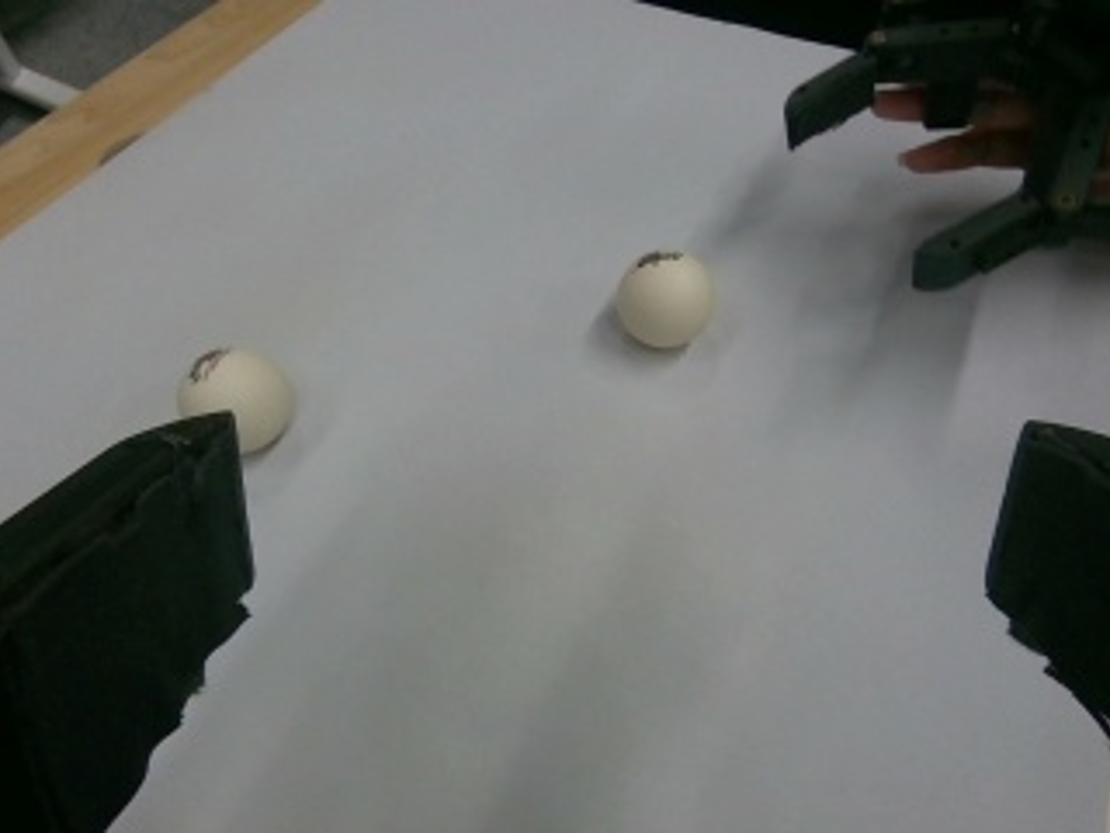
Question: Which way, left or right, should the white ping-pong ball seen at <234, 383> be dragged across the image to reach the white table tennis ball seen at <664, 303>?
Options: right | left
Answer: right

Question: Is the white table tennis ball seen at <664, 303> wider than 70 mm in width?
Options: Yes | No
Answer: No

